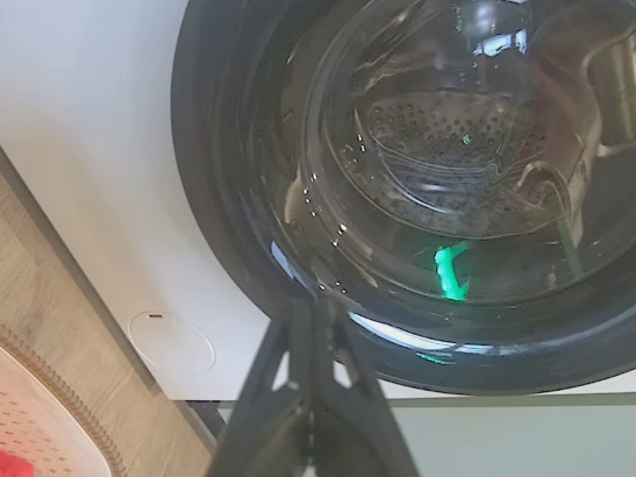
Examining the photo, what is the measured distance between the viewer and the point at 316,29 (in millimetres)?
415

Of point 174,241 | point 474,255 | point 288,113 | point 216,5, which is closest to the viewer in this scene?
point 216,5

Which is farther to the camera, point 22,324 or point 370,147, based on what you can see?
point 22,324

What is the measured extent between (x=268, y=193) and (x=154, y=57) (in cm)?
14.2

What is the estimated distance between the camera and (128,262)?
0.621 m

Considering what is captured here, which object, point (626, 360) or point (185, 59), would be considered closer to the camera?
point (185, 59)

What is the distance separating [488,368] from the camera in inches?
21.29

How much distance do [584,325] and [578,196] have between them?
0.387 feet

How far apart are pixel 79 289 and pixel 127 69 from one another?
31.0 cm

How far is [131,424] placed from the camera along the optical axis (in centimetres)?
74.5

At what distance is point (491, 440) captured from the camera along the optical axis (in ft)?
2.289

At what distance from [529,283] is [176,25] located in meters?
0.370

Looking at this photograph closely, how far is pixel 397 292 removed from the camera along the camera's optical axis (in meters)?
0.533

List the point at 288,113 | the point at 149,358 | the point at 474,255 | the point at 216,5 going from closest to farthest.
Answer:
the point at 216,5, the point at 288,113, the point at 474,255, the point at 149,358

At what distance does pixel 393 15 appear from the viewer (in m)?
0.412

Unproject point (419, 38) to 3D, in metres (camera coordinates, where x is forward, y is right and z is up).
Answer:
(0.424, 0.075, 0.148)

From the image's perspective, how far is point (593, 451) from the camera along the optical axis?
67.0cm

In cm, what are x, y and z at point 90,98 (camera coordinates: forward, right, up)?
(50.1, -19.9, 12.2)

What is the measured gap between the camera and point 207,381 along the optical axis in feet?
2.380

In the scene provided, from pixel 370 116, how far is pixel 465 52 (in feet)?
0.298

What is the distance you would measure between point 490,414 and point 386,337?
20.7cm

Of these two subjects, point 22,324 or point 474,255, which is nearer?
point 474,255

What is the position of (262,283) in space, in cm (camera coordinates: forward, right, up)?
(52.9, -5.2, -4.2)
